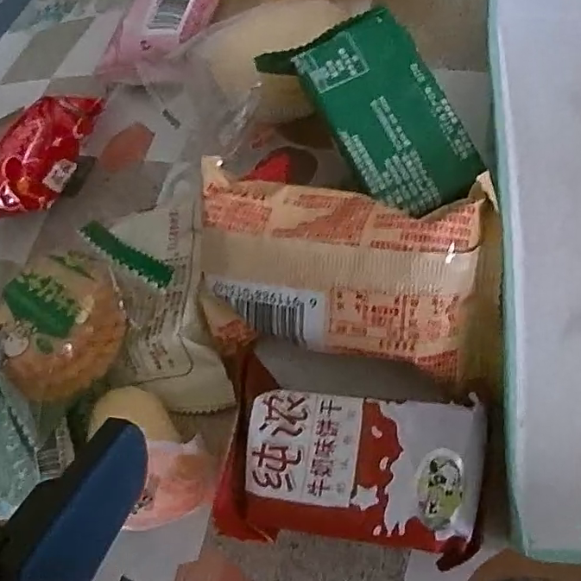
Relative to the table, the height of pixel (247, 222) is 0.040 m.
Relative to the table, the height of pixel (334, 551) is 0.000 m.
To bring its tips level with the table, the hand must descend 0.033 m.
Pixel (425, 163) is 0.022 m above the table.
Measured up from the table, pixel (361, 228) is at 0.043 m.
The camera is 0.163 m above the table.
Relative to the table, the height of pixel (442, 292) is 0.035 m.
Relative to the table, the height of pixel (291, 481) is 0.024 m.
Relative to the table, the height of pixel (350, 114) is 0.035 m.
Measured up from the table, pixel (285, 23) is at 0.037 m.
